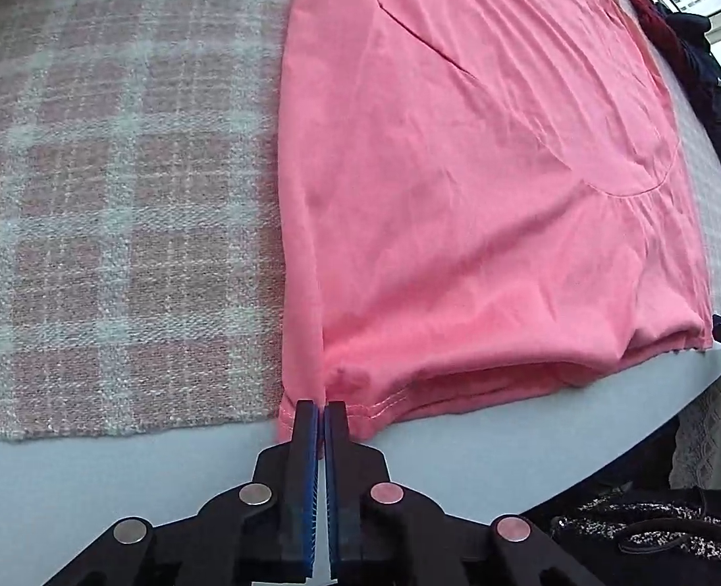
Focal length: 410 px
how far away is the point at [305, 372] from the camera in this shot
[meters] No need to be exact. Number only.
0.14
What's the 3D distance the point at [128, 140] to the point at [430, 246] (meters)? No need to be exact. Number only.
0.14
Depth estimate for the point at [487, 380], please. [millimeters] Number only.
185
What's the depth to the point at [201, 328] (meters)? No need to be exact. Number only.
0.14
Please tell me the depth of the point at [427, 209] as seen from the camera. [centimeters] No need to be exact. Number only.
18
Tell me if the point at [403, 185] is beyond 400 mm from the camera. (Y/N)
N
